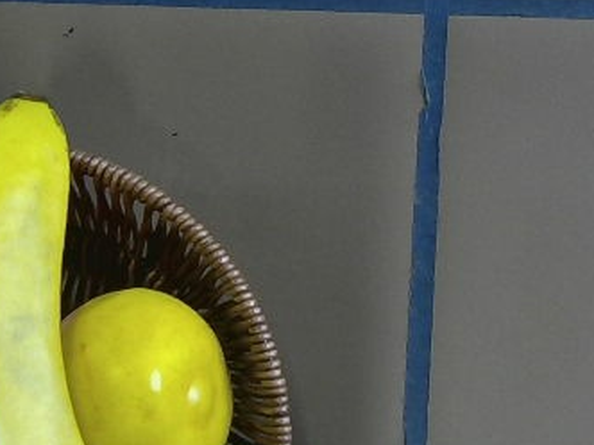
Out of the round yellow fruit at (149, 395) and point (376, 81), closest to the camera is the round yellow fruit at (149, 395).
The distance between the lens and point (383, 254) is 34.9 cm.
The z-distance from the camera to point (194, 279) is 32.9 cm.
